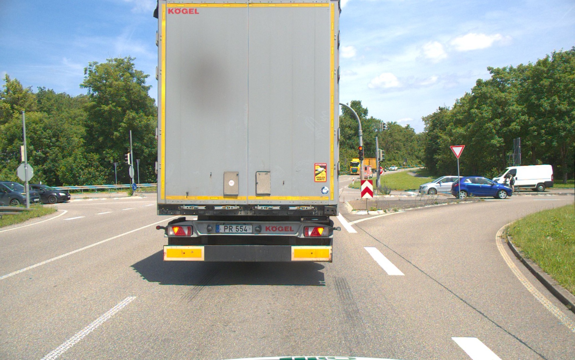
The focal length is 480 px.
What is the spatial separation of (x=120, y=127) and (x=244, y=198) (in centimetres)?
5233

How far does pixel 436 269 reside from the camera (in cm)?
812

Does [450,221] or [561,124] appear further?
[561,124]

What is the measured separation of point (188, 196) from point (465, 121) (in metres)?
52.1

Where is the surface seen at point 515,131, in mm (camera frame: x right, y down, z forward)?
(22813, -4446, 49321)

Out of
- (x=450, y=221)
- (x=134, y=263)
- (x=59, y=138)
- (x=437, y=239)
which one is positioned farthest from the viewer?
(x=59, y=138)

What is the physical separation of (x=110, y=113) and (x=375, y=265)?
51.7 meters

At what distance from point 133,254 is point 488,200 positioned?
23391mm

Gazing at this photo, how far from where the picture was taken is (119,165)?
180ft

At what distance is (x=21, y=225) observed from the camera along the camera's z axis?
53.8ft

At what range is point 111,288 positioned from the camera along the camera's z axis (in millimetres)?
6778

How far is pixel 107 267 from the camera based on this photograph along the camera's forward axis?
27.6 feet

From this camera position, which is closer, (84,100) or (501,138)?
(501,138)

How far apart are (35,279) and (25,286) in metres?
0.43

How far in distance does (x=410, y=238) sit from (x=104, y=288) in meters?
7.75

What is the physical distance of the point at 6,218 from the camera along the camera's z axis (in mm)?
17547

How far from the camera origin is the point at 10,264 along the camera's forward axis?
8.62m

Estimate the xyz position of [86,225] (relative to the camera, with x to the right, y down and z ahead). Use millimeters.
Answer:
(-6878, 1539, 16161)

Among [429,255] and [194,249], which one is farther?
[429,255]

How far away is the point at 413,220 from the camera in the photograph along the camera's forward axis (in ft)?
56.6

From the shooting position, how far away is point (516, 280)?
7218 mm

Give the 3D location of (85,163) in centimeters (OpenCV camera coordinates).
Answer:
(-2324, -144, 5428)

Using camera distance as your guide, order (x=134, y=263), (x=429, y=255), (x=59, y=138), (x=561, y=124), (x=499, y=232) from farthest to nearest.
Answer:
(x=59, y=138)
(x=561, y=124)
(x=499, y=232)
(x=429, y=255)
(x=134, y=263)
